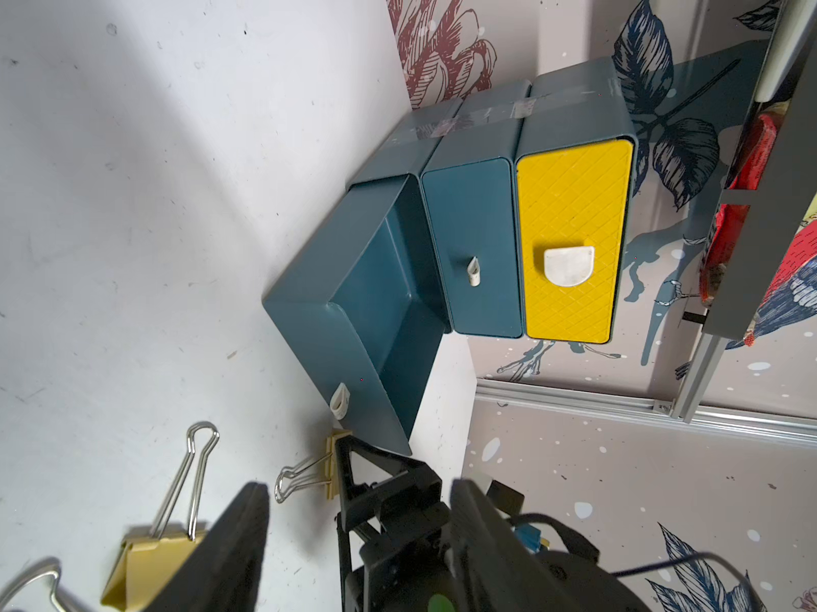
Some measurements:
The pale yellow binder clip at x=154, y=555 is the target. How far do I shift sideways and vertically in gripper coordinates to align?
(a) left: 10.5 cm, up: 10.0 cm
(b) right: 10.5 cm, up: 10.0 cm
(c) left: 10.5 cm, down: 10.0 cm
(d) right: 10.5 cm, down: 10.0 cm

(c) left: 10.5 cm, down: 10.0 cm

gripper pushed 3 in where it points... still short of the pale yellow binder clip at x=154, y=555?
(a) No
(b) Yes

(a) No

